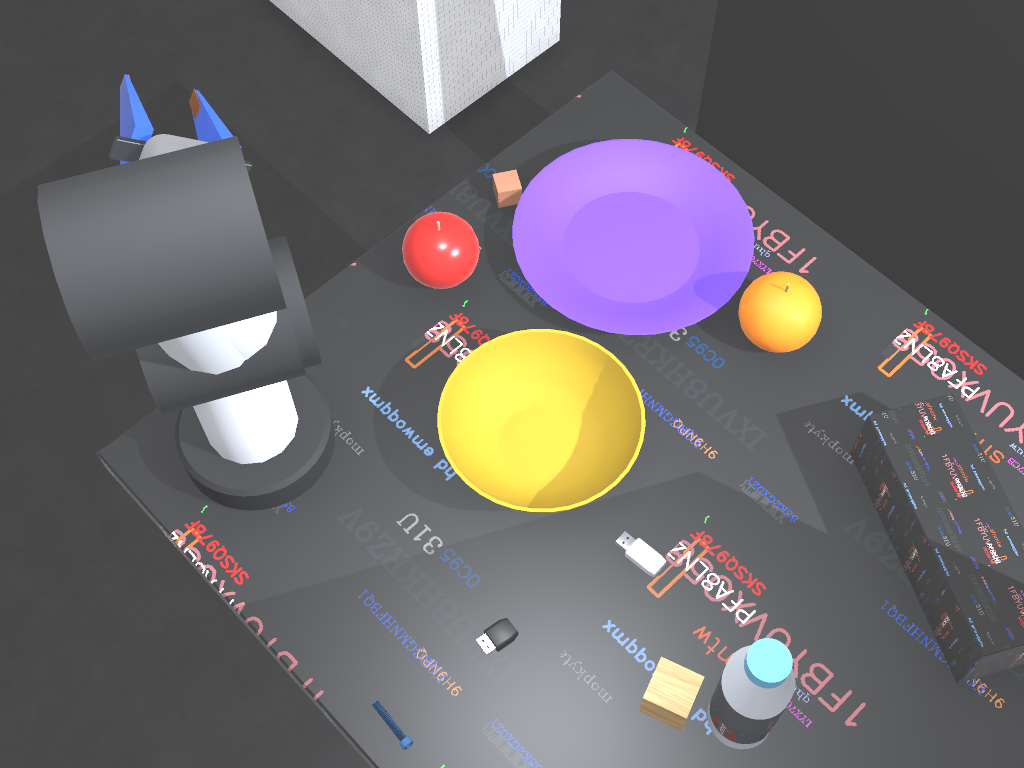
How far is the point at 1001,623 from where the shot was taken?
0.936 metres

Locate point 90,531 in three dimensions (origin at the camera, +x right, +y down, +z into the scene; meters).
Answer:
(-0.575, 0.201, 1.781)

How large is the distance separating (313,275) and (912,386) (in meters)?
1.101

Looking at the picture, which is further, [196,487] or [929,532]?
[196,487]

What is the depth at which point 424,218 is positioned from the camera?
113.0cm

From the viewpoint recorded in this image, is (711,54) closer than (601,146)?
No

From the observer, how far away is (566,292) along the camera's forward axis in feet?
3.754

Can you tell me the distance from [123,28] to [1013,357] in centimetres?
158.9

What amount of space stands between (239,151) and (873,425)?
0.567 metres

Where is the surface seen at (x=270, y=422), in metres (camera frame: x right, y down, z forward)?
(-0.185, 0.029, 0.999)

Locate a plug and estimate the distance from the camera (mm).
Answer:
(641, 554), 1026 mm

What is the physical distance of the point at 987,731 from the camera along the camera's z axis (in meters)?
0.964

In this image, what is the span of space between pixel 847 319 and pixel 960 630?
12.05 inches

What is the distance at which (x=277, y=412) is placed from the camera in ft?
3.283

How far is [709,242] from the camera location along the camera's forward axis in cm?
117.6

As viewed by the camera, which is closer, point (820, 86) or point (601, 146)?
point (601, 146)

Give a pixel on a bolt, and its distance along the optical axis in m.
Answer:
[393,726], 0.962 m

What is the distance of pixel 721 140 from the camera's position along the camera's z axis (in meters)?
1.536

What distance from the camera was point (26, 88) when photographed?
7.148 ft
